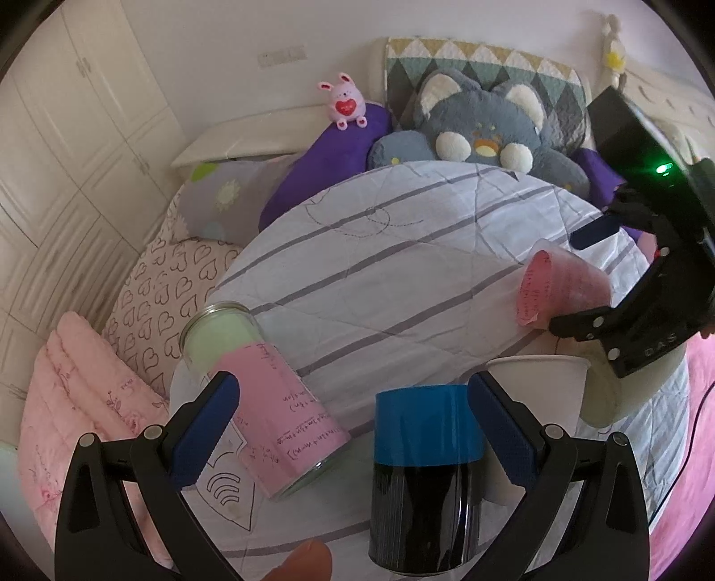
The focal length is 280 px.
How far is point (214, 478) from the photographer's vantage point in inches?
6.60

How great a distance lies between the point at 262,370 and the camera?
6.16 inches

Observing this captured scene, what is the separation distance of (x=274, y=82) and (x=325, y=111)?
33.0cm

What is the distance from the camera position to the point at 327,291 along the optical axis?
0.24 meters

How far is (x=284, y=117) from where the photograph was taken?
3.521 ft

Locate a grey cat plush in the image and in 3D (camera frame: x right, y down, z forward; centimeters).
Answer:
(483, 134), at (35.2, -42.3, 58.4)

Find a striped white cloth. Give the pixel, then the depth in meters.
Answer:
(402, 250), 0.250 meters

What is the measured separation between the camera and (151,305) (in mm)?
879

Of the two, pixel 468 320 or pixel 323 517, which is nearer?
pixel 323 517

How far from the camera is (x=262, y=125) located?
1.08m

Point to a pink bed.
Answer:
(697, 447)

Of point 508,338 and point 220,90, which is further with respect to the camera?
point 220,90

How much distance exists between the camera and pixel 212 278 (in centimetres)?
87.2

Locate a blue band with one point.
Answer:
[424, 426]

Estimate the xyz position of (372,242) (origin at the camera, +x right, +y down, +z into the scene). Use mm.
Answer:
(20, -49, 261)

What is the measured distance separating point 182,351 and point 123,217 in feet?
5.54

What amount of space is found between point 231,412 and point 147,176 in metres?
1.88

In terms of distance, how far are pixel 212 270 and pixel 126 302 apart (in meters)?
0.53

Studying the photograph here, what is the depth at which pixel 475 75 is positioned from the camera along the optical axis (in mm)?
568

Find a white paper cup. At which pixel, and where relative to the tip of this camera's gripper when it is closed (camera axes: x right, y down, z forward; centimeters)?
(541, 402), offset (10.2, 2.4, -1.8)

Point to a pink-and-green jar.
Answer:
(264, 402)

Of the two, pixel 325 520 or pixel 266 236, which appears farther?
pixel 266 236

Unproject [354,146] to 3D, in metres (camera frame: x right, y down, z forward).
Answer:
(0.009, -0.380, 0.640)
